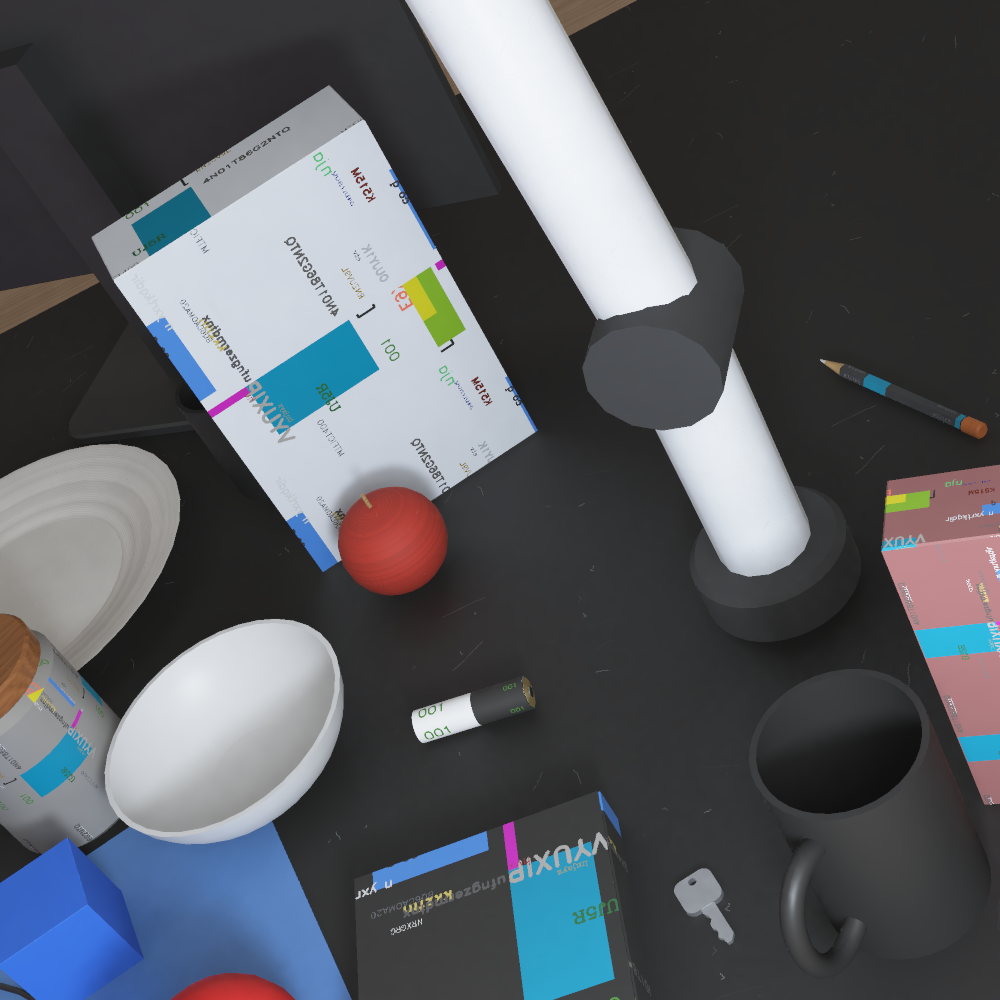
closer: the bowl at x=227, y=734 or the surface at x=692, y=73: the bowl at x=227, y=734
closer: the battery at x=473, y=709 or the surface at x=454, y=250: the battery at x=473, y=709
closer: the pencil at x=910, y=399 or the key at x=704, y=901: the key
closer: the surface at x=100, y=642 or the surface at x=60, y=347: the surface at x=100, y=642
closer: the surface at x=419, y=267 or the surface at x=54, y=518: the surface at x=419, y=267
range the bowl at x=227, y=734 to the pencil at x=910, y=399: 43.1 centimetres
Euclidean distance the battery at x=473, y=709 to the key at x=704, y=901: 18.2 centimetres
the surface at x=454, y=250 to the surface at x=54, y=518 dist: 35.0 centimetres
